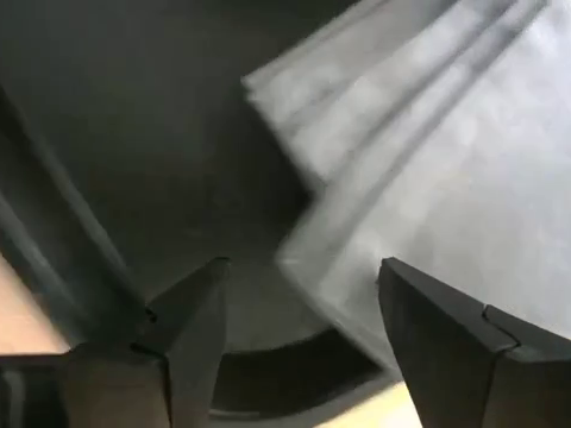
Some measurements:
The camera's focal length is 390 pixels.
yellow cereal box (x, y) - Can't see any yellow cereal box
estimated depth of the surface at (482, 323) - 67 millimetres
